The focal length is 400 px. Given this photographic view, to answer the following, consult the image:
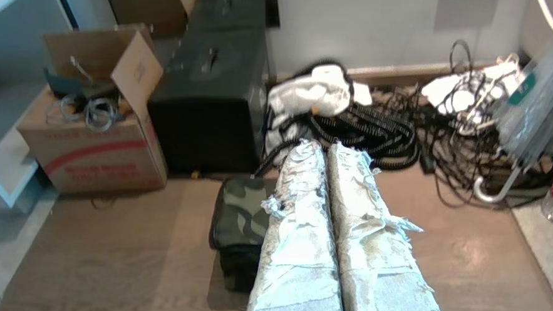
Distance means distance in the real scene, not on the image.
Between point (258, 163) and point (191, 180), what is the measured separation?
19.9cm

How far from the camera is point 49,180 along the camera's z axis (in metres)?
1.181

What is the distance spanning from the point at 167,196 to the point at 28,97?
0.623m

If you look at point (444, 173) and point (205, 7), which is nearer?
point (444, 173)

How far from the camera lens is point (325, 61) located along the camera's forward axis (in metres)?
1.358

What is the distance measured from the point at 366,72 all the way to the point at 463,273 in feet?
2.488

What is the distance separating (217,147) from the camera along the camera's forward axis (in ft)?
3.569

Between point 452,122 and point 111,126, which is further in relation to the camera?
point 452,122

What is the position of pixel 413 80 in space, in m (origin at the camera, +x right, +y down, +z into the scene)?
(0.466, -0.254, 1.376)

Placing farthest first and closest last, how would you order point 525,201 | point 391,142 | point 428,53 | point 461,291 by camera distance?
point 428,53, point 391,142, point 525,201, point 461,291

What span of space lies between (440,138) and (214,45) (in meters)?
0.713

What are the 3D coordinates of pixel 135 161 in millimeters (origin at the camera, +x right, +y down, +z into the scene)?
(-363, 18, 1057)

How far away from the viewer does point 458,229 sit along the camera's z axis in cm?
92.8

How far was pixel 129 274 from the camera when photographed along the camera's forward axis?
92.8 cm

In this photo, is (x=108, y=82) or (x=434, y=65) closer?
(x=108, y=82)

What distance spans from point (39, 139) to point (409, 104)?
104.6cm

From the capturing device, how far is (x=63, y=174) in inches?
43.18

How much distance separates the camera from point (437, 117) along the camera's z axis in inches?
46.23

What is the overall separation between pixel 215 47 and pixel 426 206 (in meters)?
0.728

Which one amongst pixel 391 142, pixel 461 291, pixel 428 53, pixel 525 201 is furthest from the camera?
pixel 428 53

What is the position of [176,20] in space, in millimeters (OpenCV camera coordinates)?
(-308, -417, 1296)

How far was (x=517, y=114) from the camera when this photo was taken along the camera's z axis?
87.7 centimetres

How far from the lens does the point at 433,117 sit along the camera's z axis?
118.1 cm
